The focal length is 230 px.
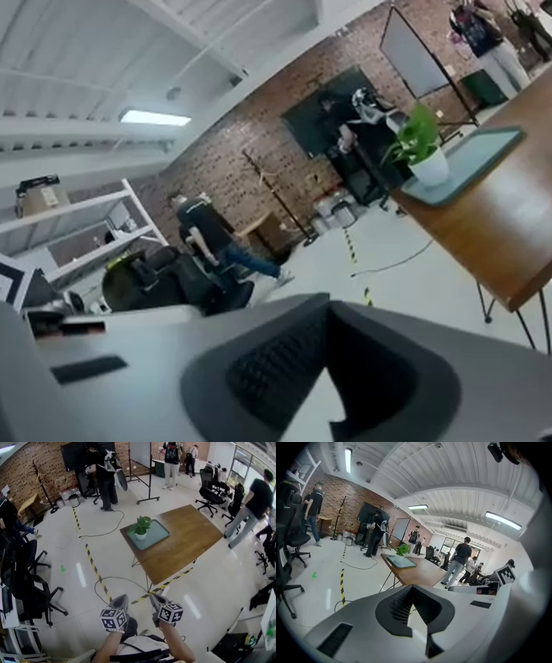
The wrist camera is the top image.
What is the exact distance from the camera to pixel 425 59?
1.504 metres

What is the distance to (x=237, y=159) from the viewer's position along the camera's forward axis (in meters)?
3.839

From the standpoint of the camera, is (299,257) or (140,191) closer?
(299,257)

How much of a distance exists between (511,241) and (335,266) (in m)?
2.219

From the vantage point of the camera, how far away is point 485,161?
413 millimetres

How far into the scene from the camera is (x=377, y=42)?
270.1 cm

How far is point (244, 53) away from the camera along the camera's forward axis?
2.997 m

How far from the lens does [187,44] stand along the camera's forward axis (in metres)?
2.204

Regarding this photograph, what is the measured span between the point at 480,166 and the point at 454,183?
0.082 meters

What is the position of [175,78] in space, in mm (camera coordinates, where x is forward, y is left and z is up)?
(2352, 1232, 1561)

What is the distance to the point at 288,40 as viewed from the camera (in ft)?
10.011

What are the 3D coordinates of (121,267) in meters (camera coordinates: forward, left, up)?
(1.032, 0.709, -0.230)

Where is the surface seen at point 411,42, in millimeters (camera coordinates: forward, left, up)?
(1513, -1216, 1658)

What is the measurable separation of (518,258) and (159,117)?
3258 mm

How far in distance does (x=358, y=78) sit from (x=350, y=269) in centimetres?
226.3

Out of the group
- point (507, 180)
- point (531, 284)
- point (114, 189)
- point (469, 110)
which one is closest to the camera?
point (531, 284)

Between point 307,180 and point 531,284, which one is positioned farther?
point 307,180

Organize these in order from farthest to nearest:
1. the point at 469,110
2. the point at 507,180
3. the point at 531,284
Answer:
the point at 469,110, the point at 507,180, the point at 531,284

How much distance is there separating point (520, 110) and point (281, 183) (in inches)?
133.98

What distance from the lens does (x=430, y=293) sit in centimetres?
116.8

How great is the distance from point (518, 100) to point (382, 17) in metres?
3.592

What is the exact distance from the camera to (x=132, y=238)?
2.337 metres

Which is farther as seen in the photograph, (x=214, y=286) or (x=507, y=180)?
(x=214, y=286)
